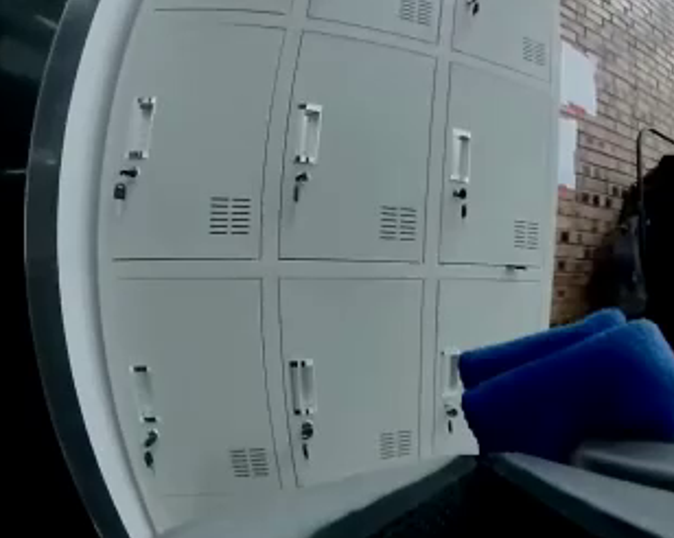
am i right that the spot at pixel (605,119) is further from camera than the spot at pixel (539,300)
Yes
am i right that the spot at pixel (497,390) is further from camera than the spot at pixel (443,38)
No
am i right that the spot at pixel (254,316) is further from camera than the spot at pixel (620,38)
No
